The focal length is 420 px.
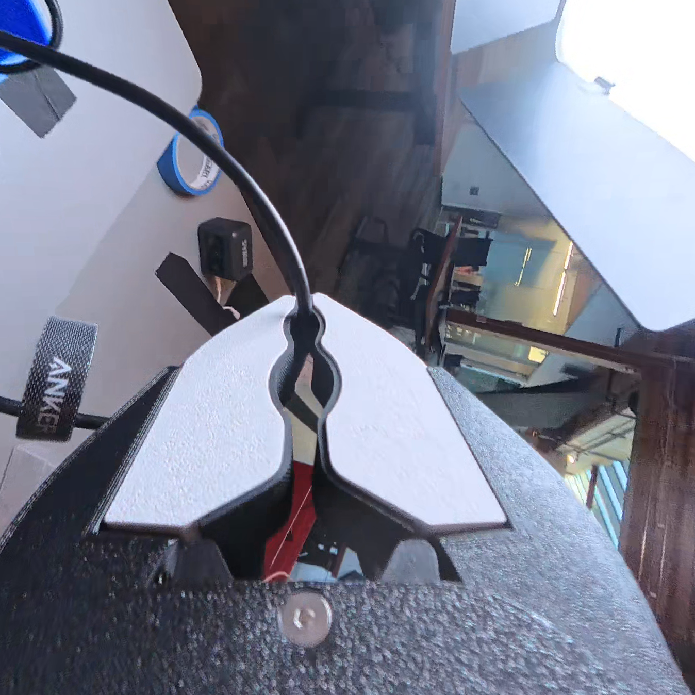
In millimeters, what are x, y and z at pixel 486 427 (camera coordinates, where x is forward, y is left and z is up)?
(84, -26, -15)

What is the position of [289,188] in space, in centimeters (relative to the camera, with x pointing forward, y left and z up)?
(212.3, 32.2, 84.2)

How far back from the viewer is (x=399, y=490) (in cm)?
7.1

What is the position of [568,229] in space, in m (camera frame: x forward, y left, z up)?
(0.211, -0.105, 0.058)

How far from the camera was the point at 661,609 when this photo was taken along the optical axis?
4.01 m

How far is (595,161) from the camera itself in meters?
0.23

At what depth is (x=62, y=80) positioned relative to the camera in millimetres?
287

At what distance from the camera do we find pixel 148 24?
0.34 metres

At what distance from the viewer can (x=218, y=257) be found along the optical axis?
54.2cm

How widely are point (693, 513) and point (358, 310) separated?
3.50 metres

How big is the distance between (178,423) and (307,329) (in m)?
0.05

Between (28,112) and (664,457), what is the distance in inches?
216.25

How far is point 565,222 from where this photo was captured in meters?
0.21

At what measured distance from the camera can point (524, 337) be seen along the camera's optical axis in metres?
5.19

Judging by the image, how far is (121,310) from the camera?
0.45m
